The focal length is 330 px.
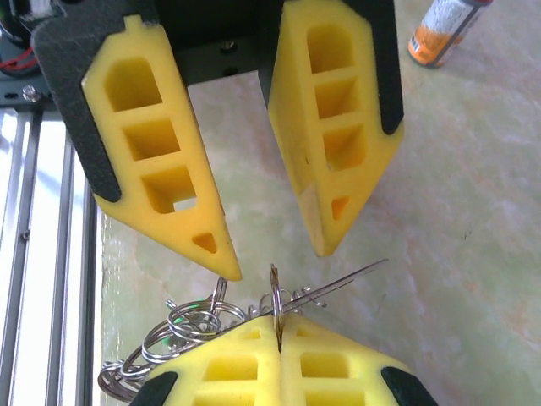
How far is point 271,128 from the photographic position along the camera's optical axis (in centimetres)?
33.5

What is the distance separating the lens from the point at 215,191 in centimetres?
8.0

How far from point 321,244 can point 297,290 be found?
0.191m

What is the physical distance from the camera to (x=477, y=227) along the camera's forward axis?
0.327m

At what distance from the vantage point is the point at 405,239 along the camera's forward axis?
30.8 cm

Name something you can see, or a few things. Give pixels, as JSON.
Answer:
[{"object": "keyring", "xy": [275, 291]}]

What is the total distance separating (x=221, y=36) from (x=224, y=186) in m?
0.200

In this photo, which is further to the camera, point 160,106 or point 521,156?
point 521,156

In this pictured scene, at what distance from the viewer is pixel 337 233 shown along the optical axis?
0.086 m

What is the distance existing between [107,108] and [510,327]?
355mm

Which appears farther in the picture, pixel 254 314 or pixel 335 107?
pixel 254 314

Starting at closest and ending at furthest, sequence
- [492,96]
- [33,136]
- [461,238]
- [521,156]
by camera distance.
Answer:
1. [33,136]
2. [461,238]
3. [521,156]
4. [492,96]

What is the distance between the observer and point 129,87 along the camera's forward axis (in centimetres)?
7.5

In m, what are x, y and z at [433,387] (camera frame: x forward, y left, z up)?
(0.258, -0.127, -0.146)

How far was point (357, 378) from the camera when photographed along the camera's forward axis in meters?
0.061

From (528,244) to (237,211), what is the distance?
293mm

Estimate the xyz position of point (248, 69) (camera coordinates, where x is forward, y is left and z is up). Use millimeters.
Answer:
(127, 9, 52)

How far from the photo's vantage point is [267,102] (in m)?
0.125
